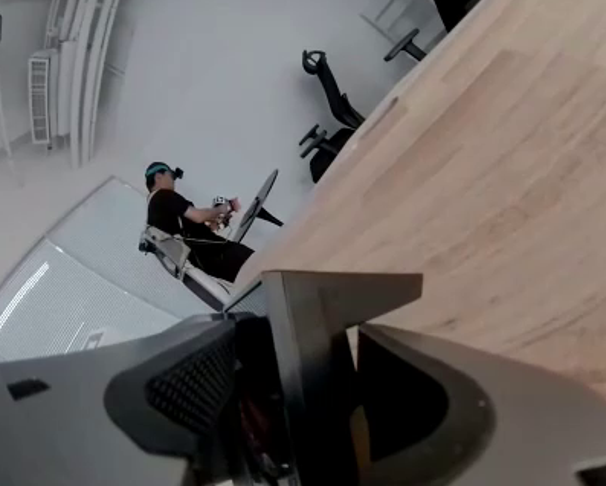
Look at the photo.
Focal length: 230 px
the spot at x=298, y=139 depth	6.6 ft
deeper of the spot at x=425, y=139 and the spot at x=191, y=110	the spot at x=191, y=110
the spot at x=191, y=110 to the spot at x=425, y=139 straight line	7.7 ft
